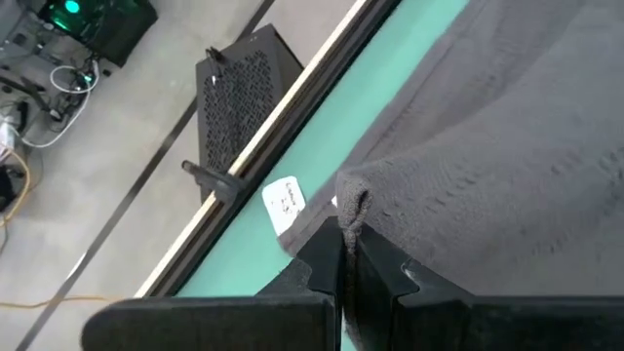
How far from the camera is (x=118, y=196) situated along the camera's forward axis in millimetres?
1679

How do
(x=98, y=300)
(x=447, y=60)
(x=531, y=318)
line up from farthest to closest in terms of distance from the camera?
(x=98, y=300) > (x=447, y=60) > (x=531, y=318)

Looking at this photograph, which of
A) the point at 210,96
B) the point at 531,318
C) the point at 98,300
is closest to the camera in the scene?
the point at 531,318

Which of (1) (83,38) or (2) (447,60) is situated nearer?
(2) (447,60)

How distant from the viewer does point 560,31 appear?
212 mm

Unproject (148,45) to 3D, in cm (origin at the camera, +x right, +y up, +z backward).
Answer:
(-104.9, 84.5, -197.6)

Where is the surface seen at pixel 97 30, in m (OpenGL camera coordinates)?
(-1.235, 0.846, -1.778)

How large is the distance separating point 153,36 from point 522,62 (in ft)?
7.449

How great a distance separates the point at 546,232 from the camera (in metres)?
0.181

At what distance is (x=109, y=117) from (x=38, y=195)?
0.722 meters

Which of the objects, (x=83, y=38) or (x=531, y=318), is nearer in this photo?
(x=531, y=318)

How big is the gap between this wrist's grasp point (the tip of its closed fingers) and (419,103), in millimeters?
168

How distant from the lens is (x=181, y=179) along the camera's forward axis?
1.508 meters

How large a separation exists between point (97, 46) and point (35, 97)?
0.579 m

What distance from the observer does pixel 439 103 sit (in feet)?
0.768

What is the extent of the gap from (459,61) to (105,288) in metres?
1.815

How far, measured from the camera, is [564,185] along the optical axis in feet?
0.591

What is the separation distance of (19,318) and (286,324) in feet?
8.239

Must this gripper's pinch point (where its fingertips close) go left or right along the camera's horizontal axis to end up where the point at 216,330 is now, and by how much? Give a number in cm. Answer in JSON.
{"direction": "left", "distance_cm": 2.1}

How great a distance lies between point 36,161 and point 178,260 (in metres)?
2.458

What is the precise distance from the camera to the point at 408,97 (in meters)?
0.248

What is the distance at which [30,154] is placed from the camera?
2026mm

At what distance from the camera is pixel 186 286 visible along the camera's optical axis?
0.958 ft

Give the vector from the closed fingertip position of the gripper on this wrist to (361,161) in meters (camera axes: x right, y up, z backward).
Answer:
(0.027, 0.033, -0.142)

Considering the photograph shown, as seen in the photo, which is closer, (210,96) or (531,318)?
(531,318)

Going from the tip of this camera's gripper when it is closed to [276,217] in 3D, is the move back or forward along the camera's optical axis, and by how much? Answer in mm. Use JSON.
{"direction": "forward", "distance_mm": 161}

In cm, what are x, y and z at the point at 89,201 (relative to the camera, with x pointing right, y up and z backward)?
(-128.6, -12.7, -178.2)
